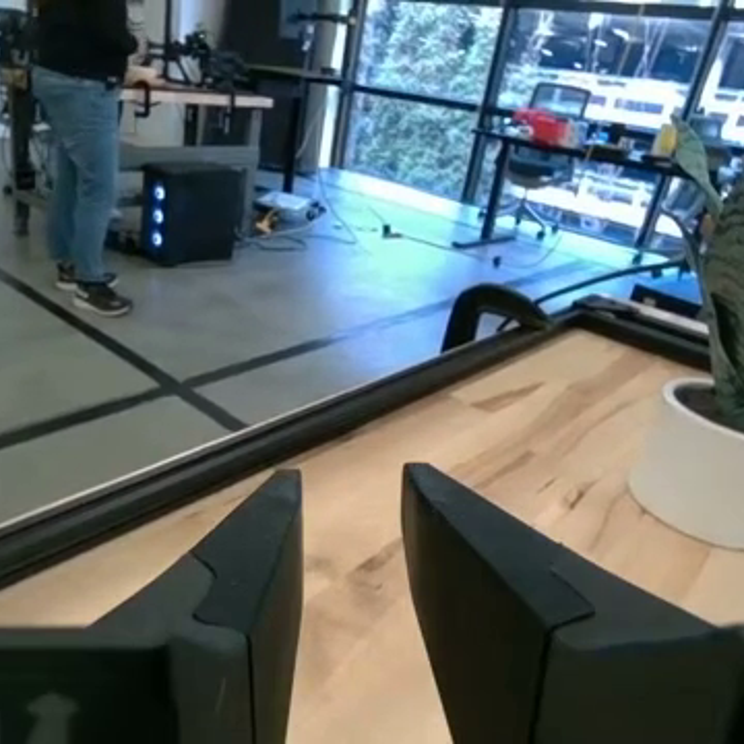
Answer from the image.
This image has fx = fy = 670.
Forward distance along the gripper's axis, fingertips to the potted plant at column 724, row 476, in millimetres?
263 millimetres
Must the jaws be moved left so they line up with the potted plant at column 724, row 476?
no
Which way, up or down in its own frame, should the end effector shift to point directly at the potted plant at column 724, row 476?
down
